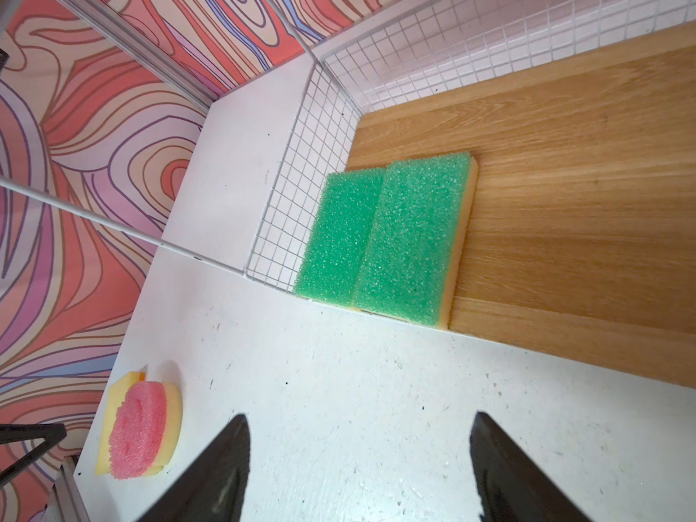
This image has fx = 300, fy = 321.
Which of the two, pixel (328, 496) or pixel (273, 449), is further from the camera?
pixel (273, 449)
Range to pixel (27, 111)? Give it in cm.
roughly 50.9 cm
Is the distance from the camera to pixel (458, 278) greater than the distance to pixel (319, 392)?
no
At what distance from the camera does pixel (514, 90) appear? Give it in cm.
roughly 22.4 cm
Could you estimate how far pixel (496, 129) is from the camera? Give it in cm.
roughly 22.3 cm
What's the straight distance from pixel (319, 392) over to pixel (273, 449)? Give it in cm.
roughly 6.9 cm
